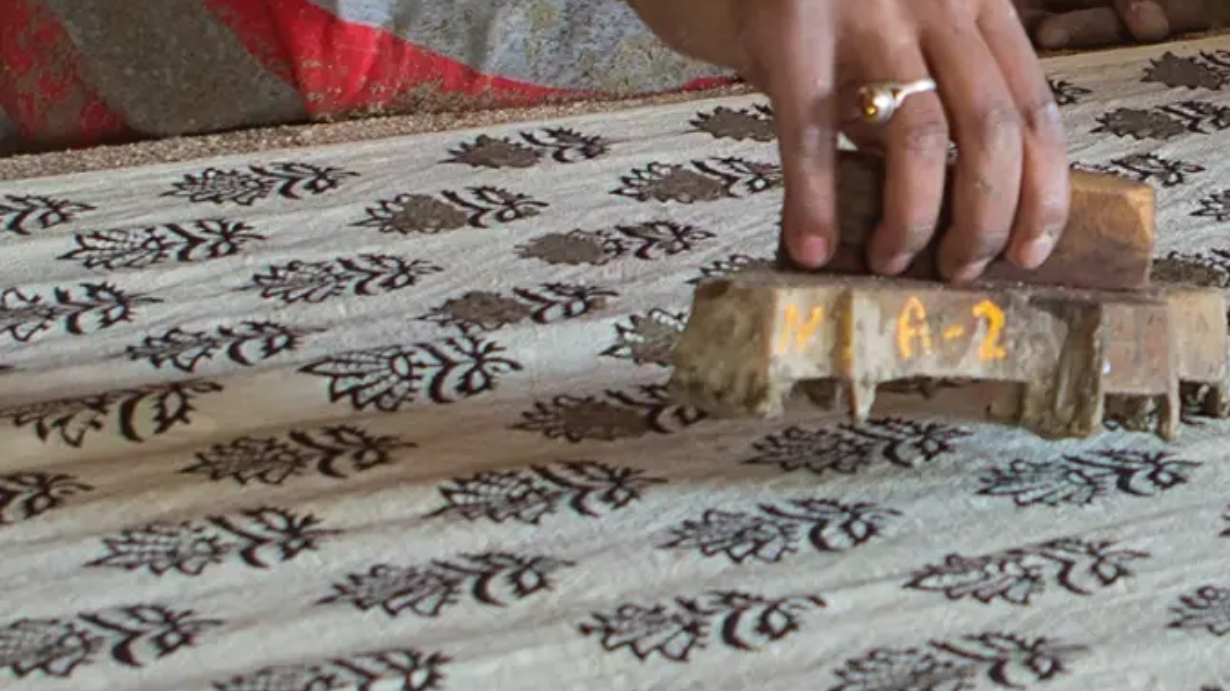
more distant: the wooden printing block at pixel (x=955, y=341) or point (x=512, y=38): point (x=512, y=38)
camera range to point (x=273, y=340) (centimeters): 169
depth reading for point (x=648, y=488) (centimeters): 159
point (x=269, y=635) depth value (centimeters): 151
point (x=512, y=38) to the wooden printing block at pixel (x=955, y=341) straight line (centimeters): 53
